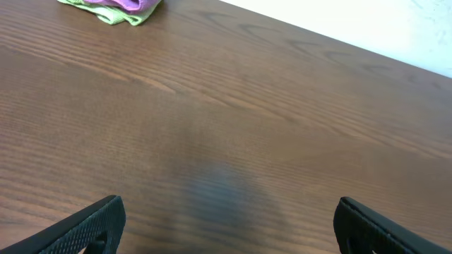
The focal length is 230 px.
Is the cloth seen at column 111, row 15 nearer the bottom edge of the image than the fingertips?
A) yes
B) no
B) no
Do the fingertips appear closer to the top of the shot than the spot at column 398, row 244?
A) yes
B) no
A) yes
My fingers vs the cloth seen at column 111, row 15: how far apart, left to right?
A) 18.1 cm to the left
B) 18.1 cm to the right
A) 18.1 cm to the left
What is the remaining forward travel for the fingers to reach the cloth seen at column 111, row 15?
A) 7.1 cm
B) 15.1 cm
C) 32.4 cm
C) 32.4 cm
